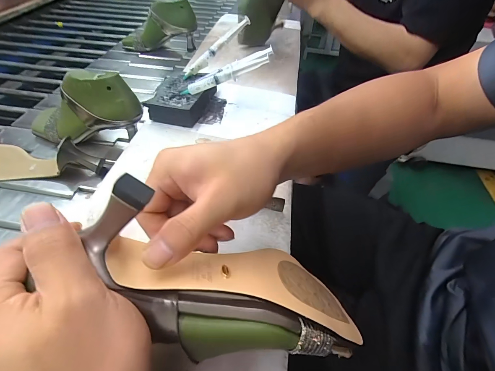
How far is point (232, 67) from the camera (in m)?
0.423
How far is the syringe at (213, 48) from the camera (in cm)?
49.0
